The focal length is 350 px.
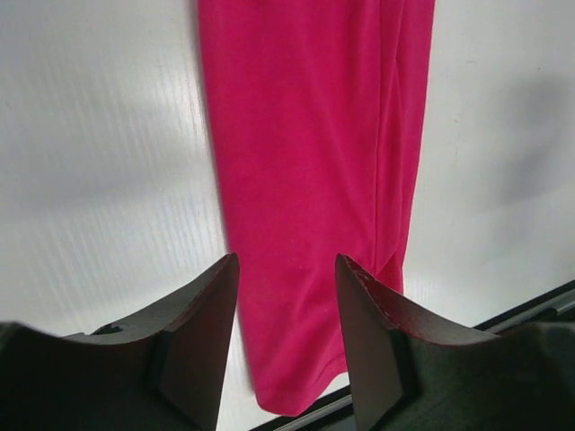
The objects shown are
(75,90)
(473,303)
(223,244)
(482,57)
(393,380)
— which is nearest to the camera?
(393,380)

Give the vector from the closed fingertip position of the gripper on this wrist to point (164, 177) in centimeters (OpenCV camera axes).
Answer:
(-6.5, -4.3, 4.1)

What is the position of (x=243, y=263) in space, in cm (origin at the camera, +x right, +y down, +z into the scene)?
(-2.8, 2.5, 22.4)

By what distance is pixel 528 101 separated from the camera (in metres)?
0.287

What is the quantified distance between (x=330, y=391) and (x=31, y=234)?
262mm

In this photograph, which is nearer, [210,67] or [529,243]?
[210,67]

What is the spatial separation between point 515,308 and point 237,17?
42.3 centimetres

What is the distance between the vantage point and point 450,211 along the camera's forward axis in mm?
296

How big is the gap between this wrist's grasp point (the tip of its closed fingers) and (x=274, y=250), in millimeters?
80

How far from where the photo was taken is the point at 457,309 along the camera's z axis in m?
0.353

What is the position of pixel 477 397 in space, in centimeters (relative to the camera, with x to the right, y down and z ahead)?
(2.4, 2.1, 4.4)

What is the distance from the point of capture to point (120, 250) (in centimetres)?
19.4

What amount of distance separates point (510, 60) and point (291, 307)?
0.248 meters

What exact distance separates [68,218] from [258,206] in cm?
10.0

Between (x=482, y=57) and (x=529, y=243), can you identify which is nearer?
(x=482, y=57)

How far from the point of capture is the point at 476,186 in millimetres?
297

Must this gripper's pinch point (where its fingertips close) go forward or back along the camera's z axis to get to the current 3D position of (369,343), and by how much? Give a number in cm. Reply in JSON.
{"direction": "back", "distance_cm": 6.2}

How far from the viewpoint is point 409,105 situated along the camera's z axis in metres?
0.233

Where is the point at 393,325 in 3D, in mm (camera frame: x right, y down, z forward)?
(23, 22, 75)

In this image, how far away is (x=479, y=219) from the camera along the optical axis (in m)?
0.317

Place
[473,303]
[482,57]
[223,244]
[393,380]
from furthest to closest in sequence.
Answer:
[473,303]
[482,57]
[223,244]
[393,380]

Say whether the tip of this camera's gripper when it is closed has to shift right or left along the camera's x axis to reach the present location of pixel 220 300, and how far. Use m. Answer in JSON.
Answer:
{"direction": "left", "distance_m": 0.019}

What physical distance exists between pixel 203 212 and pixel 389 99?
0.138 metres

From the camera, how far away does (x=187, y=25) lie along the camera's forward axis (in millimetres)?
171

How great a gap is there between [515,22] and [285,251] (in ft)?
0.780

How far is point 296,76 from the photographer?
19.5 centimetres

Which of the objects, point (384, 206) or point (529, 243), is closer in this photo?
point (384, 206)
